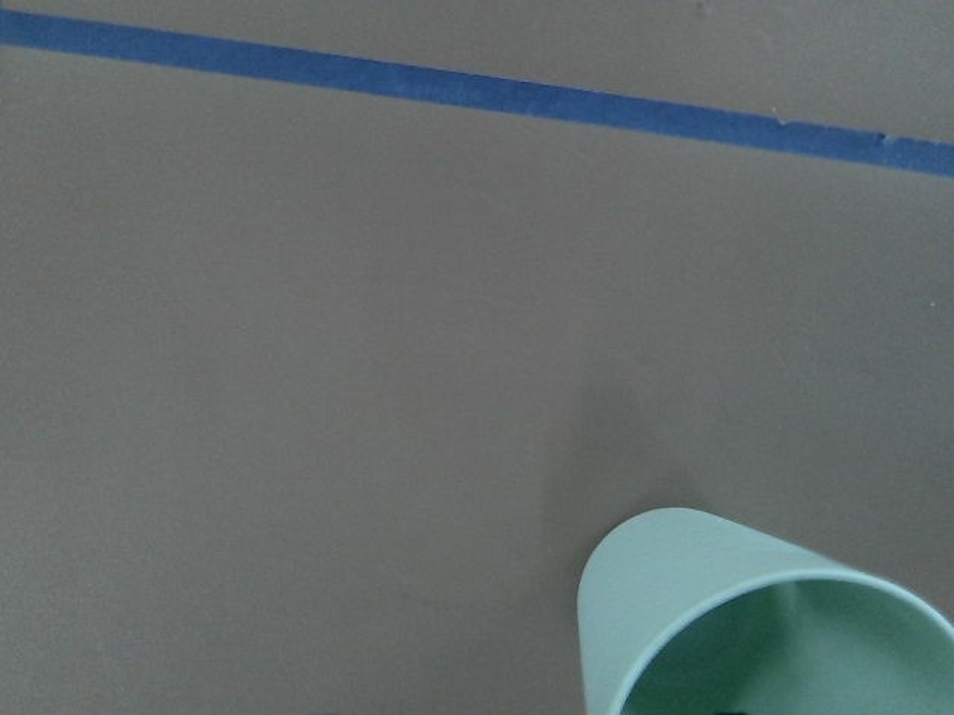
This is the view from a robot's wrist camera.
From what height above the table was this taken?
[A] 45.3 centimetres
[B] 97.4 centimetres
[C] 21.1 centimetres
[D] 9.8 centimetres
C

